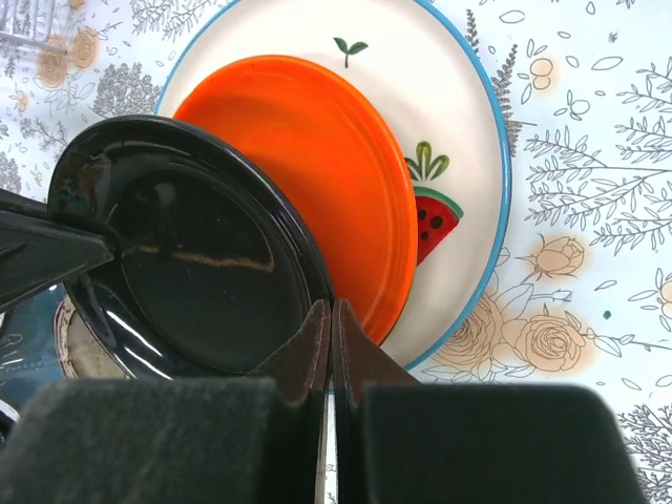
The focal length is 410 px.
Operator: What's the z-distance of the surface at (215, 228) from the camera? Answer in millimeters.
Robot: Approximately 170 mm.
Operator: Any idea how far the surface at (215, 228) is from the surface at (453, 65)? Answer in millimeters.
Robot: Approximately 119 mm.
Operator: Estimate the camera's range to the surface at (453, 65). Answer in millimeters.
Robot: Approximately 170 mm.
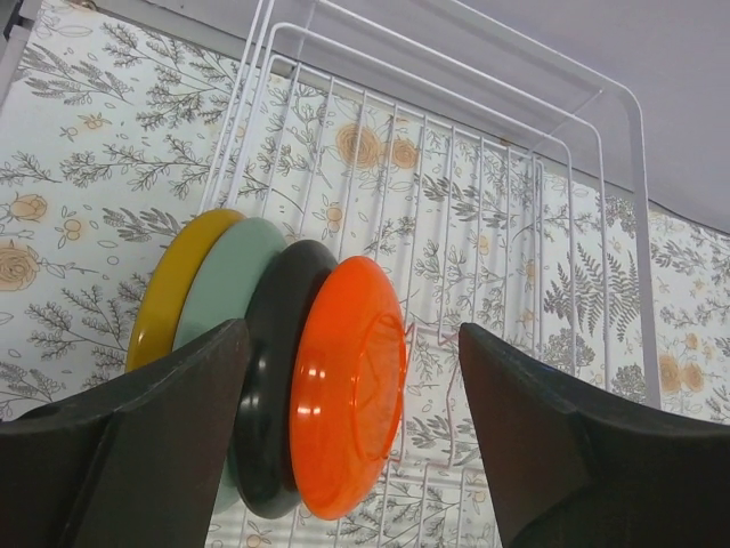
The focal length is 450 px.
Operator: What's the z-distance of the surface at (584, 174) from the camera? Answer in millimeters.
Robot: Approximately 457 mm.
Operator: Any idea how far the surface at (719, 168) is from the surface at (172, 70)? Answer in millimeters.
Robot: Approximately 523 mm.
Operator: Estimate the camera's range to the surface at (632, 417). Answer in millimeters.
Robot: Approximately 73 mm.
